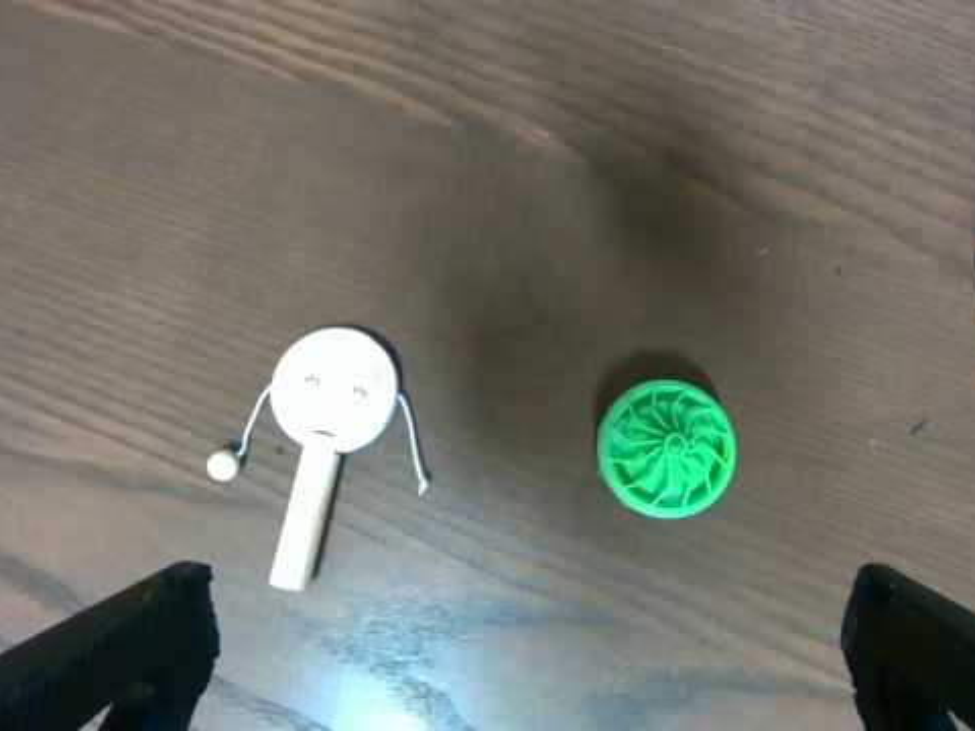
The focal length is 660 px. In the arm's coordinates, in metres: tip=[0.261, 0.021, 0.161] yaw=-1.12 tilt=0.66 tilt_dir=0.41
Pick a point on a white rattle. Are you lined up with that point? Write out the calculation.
White rattle: at (334, 392)
Where the gripper would land if it went straight down: (502, 538)
Offset right in the picture: about -0.069 m
Offset up in the picture: about 0.055 m
Picture right, in the arm's axes = (cos(yaw), sin(yaw)) = (cos(-1.12), sin(-1.12)) = (0.436, -0.900)
Picture up, in the arm's axes = (-sin(yaw), cos(yaw)) = (0.900, 0.436)
Move = offset right * picture right + offset up * picture up = -0.069 * (0.436, -0.900) + 0.055 * (0.900, 0.436) = (0.019, 0.086) m
Goal = tip + move = (0.261, 0.021) + (0.019, 0.086) = (0.280, 0.107) m
Length of the move = sqrt(0.019^2 + 0.086^2) = 0.088 m
Lined up (within 0.02 m)? 0.088 >= 0.02, so no
